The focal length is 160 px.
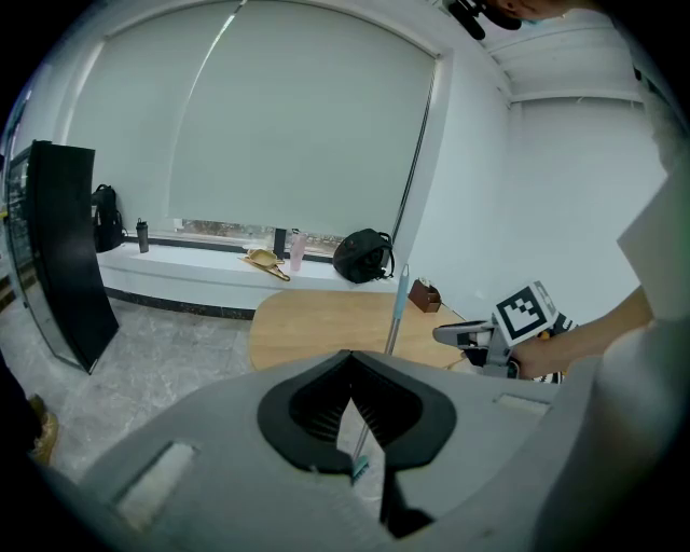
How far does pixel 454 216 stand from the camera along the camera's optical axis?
1144 mm

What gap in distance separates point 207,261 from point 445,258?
1.810 meters

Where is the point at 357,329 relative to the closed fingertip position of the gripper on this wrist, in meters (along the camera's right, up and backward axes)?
(0.030, -0.148, -0.451)

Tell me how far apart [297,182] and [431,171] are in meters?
0.941

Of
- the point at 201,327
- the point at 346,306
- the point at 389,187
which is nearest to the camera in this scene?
the point at 346,306

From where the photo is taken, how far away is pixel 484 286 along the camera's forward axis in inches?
56.18

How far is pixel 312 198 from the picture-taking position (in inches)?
40.76

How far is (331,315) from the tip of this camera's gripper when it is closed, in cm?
51.0

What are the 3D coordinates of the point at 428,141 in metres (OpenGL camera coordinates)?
(0.636, 1.020, -0.987)

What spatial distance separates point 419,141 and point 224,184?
1469 millimetres

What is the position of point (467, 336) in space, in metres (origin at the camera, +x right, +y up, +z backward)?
(0.192, -0.102, -0.216)

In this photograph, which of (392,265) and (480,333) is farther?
(392,265)

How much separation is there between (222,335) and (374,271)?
3.638ft

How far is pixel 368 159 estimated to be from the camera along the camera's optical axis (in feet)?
3.342

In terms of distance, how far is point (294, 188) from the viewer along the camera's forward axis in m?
0.971

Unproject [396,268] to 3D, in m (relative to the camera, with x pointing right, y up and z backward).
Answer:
(0.411, 0.032, -1.320)

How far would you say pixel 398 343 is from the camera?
533mm

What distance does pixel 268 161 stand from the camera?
0.849 meters

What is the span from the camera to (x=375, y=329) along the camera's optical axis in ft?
1.911

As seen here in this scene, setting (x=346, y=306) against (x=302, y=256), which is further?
(x=302, y=256)

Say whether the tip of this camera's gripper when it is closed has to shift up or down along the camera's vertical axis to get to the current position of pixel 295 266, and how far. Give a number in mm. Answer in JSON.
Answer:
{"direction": "up", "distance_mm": 94}

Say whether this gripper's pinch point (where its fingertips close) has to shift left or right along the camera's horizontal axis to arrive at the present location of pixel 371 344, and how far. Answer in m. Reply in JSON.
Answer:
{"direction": "right", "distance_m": 0.073}

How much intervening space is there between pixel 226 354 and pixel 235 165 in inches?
45.31

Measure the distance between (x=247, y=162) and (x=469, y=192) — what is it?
1.668 m

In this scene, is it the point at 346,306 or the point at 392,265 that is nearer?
the point at 346,306

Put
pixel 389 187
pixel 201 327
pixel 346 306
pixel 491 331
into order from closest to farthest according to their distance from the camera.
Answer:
pixel 491 331, pixel 346 306, pixel 201 327, pixel 389 187

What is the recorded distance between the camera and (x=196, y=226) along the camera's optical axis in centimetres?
104.6
